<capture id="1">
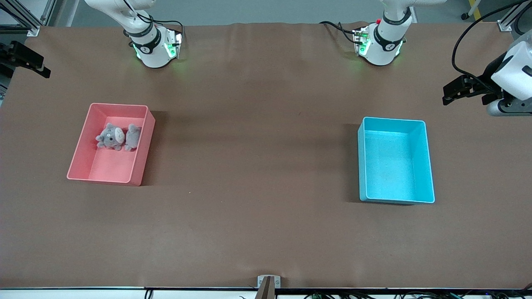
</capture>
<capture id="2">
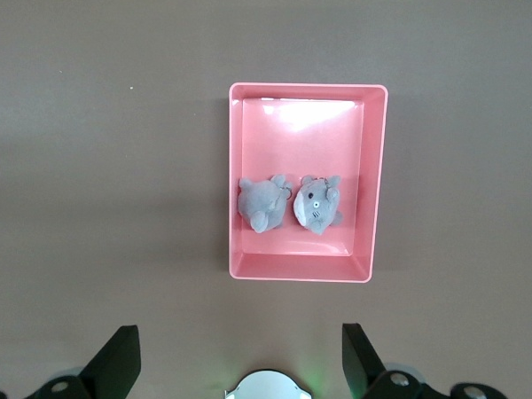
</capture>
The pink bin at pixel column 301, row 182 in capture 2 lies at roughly 25.4 in from the camera.
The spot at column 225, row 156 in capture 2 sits 25.3 in from the camera.
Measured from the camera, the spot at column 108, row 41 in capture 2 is 23.9 in away.
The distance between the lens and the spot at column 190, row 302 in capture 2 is 27.8 in.
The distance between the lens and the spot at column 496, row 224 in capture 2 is 25.6 in.
